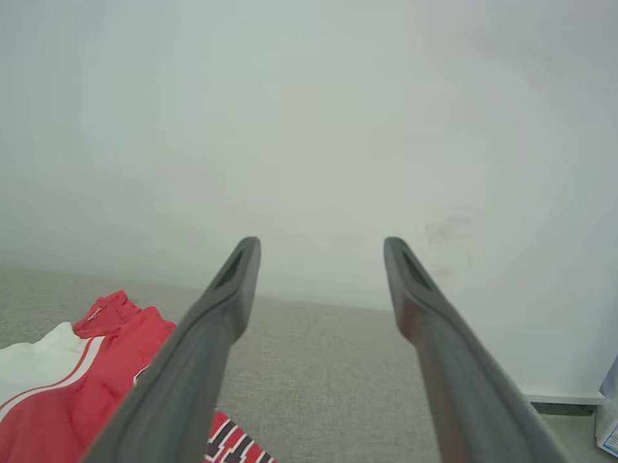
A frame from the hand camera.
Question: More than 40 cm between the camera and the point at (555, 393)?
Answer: yes

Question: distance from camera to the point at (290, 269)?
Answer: about 66.5 cm

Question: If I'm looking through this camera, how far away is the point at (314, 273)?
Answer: about 66.7 cm

